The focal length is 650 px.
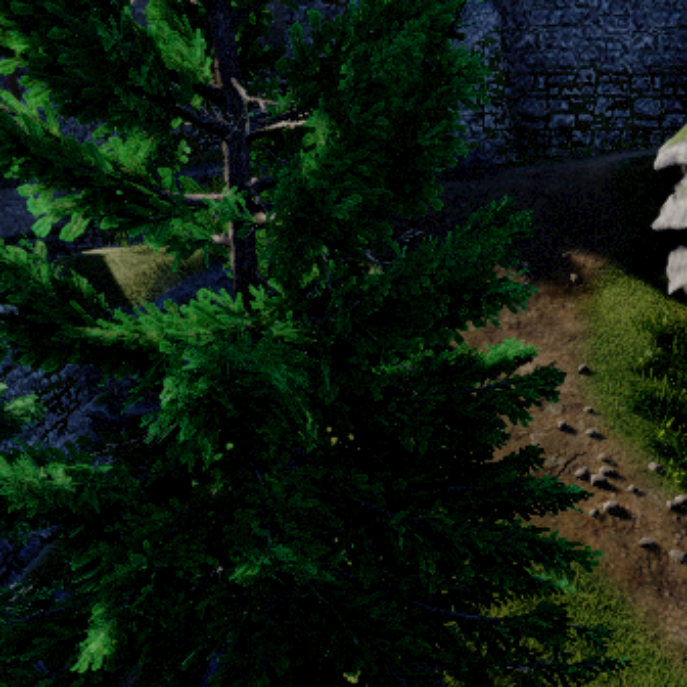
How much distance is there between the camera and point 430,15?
13.6ft

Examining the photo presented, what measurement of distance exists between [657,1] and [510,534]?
94.5 feet

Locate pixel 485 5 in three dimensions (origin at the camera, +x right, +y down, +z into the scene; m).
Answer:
(5.53, -12.55, 25.40)

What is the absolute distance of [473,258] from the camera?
333 cm

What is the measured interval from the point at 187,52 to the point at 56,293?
213 centimetres

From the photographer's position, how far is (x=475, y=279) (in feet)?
11.5

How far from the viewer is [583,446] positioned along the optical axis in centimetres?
1112

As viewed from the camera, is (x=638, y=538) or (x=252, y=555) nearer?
(x=252, y=555)

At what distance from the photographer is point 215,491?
4.14m

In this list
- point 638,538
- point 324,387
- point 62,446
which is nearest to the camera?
point 324,387

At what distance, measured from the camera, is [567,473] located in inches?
413

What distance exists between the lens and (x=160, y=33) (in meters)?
5.36

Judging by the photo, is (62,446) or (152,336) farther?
(62,446)

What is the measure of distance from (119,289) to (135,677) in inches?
307

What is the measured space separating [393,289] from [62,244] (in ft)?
75.6

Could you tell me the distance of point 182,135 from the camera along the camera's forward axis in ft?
79.7

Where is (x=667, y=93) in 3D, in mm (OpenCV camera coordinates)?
(13680, -10397, 26840)

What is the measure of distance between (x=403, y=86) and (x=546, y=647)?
4.69 metres

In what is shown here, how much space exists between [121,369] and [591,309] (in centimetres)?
1285

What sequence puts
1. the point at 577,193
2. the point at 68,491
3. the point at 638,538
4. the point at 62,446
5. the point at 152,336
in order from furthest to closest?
the point at 62,446, the point at 577,193, the point at 638,538, the point at 152,336, the point at 68,491

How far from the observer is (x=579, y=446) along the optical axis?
1113cm

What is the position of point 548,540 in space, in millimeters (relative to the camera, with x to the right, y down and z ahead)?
(1389, 1335, 4137)

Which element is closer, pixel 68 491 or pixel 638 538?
pixel 68 491
